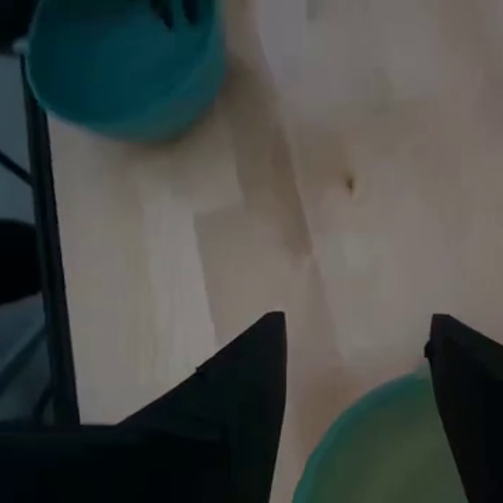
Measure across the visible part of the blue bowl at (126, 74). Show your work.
True span ≈ 14.1 cm
Opposite edges: (28, 70), (224, 70)
Span in pixels = 224 - 28 = 196 px
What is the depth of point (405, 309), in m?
0.305
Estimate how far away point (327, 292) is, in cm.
31.8
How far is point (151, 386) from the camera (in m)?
0.329
